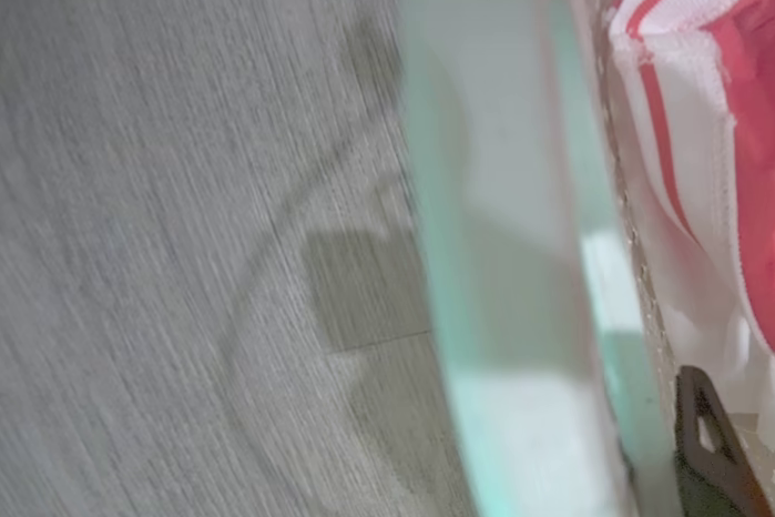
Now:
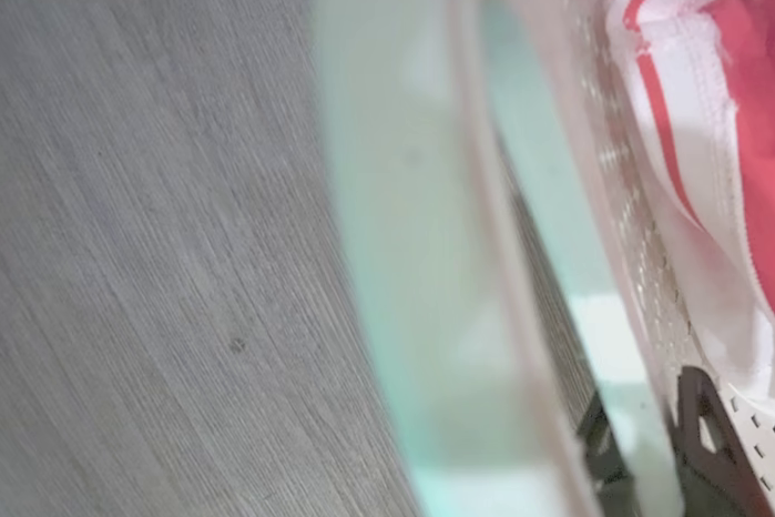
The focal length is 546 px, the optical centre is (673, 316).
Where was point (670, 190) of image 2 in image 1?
moved
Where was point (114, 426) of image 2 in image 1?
out of view
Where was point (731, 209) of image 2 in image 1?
moved
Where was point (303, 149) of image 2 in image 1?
[242, 326]
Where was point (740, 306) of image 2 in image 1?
moved
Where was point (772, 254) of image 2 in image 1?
moved
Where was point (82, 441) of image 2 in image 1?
out of view
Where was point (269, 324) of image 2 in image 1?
out of view
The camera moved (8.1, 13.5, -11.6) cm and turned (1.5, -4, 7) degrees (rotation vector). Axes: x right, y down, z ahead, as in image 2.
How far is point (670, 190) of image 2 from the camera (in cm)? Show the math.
Match in image 1: it moved, so can't triangulate
Depth ≈ 13.2 cm
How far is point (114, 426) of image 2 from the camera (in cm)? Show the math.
Match in image 1: out of view, so can't triangulate
Depth ≈ 36.2 cm
